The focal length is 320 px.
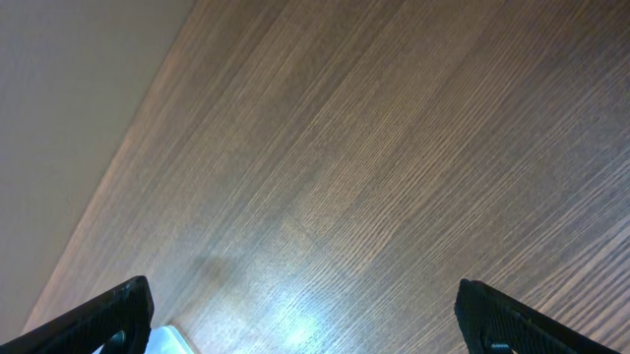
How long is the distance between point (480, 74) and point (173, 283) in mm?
421

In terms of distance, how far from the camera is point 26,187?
1.414ft

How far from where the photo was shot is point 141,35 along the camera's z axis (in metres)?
0.414

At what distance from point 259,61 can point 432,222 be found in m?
0.264

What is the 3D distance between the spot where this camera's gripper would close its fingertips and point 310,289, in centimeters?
25.1

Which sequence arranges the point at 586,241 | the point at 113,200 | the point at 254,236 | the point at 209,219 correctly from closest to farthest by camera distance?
the point at 586,241 → the point at 254,236 → the point at 209,219 → the point at 113,200

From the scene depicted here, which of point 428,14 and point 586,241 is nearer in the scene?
point 586,241

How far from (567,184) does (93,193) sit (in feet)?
1.953

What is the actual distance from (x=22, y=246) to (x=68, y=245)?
5.6 cm

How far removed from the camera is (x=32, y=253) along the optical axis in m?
0.491

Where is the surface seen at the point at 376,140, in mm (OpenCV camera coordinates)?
(63, -35, 314)

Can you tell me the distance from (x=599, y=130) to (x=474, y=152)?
87 millimetres

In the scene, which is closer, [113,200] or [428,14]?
[428,14]

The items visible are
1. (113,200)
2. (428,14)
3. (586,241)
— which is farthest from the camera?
(113,200)

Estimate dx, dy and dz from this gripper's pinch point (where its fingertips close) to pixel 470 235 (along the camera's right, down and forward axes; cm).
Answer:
(13.7, 1.7, 18.0)

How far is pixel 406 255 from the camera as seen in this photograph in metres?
0.295

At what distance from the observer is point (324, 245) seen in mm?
329

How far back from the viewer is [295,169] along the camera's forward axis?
34.9 cm

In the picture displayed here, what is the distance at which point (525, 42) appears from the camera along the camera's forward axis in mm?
267

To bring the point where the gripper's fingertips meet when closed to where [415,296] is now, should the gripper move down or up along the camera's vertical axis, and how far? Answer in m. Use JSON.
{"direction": "down", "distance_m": 0.075}

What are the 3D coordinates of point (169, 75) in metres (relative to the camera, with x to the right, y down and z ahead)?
(-0.197, -0.139, 0.440)

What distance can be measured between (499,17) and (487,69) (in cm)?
4.7

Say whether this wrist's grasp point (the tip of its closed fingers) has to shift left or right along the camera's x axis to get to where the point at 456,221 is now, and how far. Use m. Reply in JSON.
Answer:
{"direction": "right", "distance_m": 0.127}

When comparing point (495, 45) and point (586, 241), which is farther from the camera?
point (495, 45)

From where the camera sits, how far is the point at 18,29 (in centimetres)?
33.8

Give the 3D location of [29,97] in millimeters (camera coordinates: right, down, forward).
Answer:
(-336, -93, 375)

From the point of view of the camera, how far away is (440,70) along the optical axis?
0.294 m
